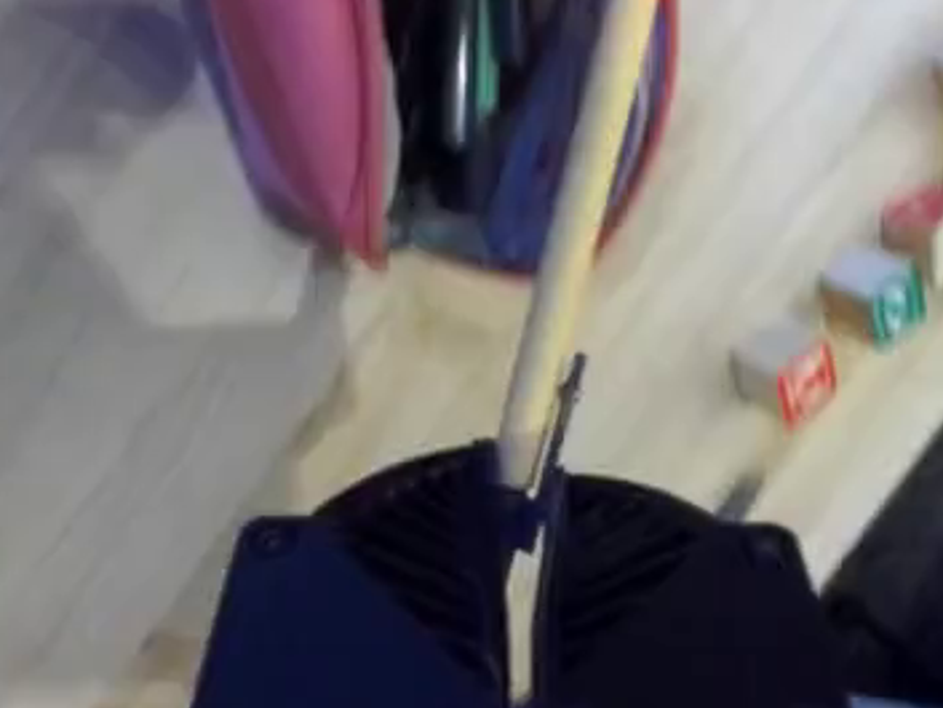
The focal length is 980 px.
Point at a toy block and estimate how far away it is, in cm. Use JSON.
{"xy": [869, 279], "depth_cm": 42.7}
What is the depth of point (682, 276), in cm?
39.9
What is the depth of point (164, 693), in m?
0.354
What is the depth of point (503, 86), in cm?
28.7
